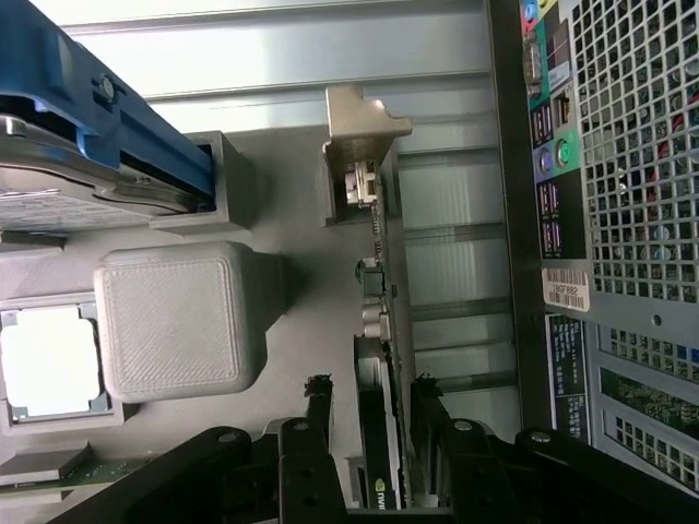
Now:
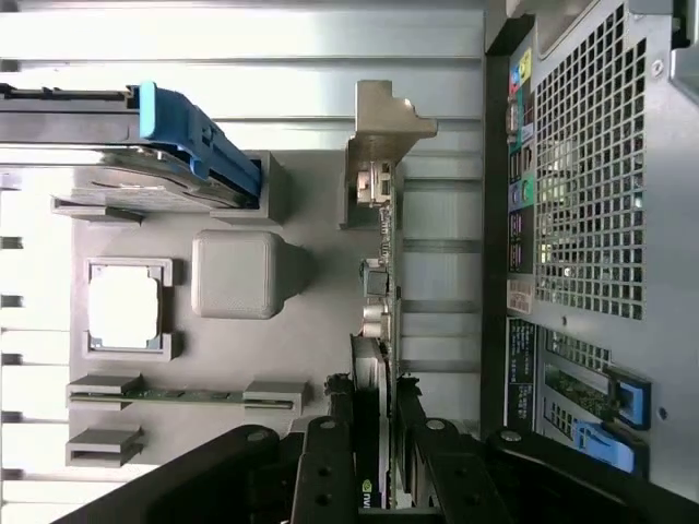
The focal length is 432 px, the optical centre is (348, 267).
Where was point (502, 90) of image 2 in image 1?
[514, 31]
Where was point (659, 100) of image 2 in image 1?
out of view
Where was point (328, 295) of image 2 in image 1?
[319, 312]
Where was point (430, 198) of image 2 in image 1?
[432, 175]
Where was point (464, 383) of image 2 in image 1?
[499, 400]
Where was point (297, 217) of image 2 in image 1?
[268, 217]
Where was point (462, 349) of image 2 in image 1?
[492, 359]
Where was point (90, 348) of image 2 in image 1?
[12, 422]
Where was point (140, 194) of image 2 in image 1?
[31, 207]
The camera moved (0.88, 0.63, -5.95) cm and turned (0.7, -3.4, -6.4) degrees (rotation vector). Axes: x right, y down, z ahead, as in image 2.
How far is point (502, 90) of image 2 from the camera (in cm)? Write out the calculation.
In image 1: (514, 31)
Lens distortion: small
Without the rotation = (514, 31) rotated by (-0.7, 3.4, 6.4) degrees = (569, 53)
Disparity in x = 569 - 502 = 67 px
Pixels from centre = 569 - 348 = 221 px
Depth = (focal length * move right - pixels from centre * move ahead) / disparity = (432 * 0.88 - 221 * (-5.95)) / 67 = (380.16 - (-1314.95)) / 67 = 1695.11 / 67 = 25.3 cm
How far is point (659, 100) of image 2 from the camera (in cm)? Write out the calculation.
In image 1: out of view, so can't triangulate
Estimated depth ≈ 13.1 cm
